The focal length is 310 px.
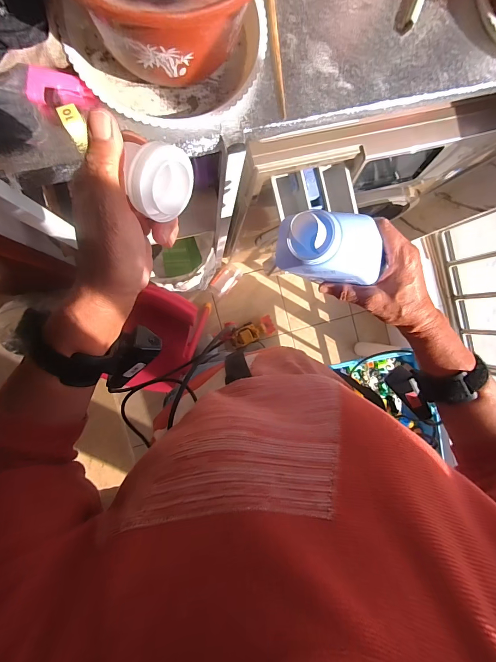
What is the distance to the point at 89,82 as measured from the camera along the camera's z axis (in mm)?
361

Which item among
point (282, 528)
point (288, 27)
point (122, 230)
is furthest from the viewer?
point (288, 27)

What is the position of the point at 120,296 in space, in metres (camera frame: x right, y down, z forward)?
(-0.099, -0.027, 0.241)

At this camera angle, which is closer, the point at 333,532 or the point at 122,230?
the point at 333,532

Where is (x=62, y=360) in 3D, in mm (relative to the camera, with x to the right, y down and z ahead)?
(-153, 24, 257)

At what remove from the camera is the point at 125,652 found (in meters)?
0.153

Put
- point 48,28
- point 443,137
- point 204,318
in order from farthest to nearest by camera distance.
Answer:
point 204,318 → point 443,137 → point 48,28

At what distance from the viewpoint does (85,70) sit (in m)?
0.363

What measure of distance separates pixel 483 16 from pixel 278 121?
1.098ft

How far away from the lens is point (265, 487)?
213 mm

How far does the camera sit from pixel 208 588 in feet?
0.550

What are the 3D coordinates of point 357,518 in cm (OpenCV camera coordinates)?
(6.9, 11.9, 19.8)

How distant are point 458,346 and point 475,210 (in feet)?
2.419

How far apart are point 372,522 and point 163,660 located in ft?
0.435

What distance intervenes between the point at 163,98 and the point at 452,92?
15.95 inches

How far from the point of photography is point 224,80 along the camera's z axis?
1.312 feet

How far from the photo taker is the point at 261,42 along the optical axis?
1.259ft

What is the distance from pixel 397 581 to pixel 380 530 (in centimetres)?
2.7

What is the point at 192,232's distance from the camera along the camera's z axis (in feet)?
2.639

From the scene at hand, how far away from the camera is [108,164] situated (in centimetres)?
19.7

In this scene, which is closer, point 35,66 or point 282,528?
point 282,528

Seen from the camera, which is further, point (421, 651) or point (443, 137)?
point (443, 137)

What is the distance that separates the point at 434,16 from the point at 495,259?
3.466 feet
